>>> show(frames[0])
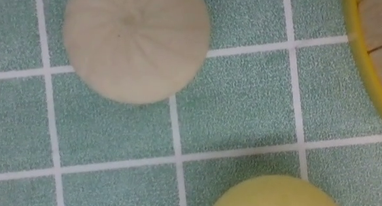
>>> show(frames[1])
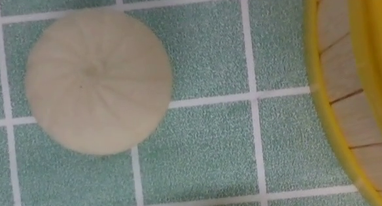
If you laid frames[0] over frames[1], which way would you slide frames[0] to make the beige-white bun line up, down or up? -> down
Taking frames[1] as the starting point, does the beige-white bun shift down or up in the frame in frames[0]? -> up
